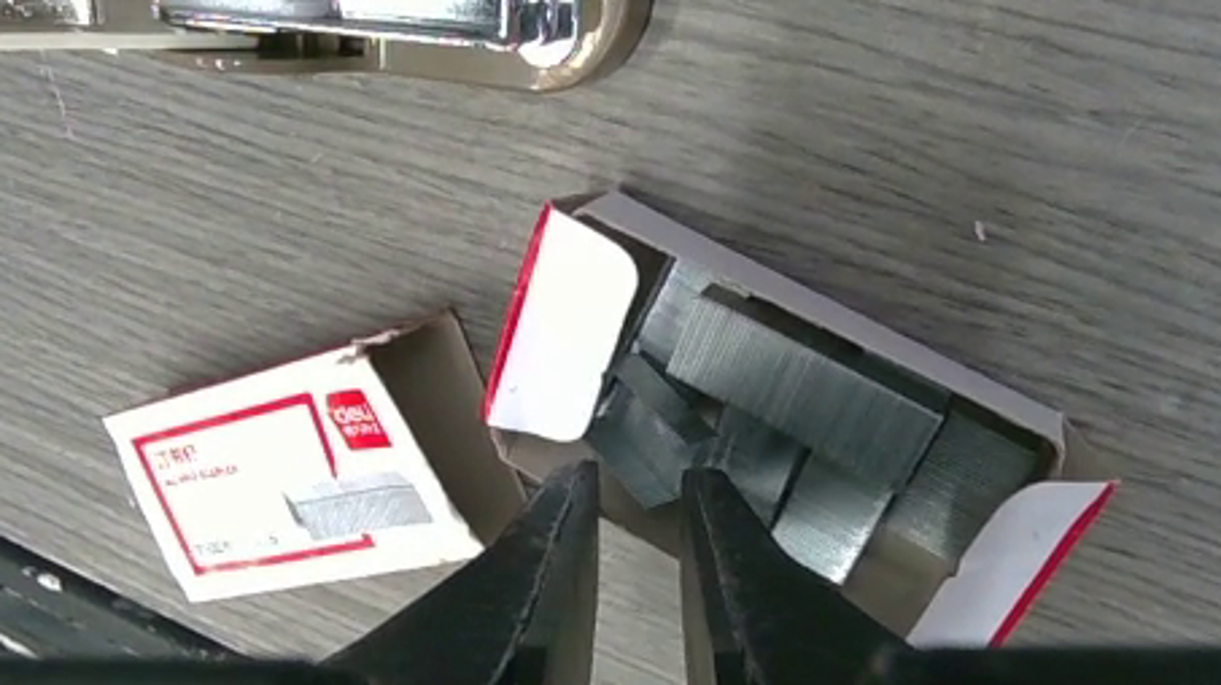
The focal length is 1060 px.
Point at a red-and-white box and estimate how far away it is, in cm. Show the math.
Location: (335, 465)
Edge pixels: (285, 364), (349, 576)
Apparent size = sqrt((349 - 285)**2 + (576 - 364)**2) = 221 px
Real size ~ 3.6 cm
Depth = focal length * real size / apparent size = 1060 * 3.6 / 221 = 17.3 cm
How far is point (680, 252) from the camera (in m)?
0.14
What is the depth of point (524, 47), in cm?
13.4
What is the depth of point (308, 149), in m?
0.17
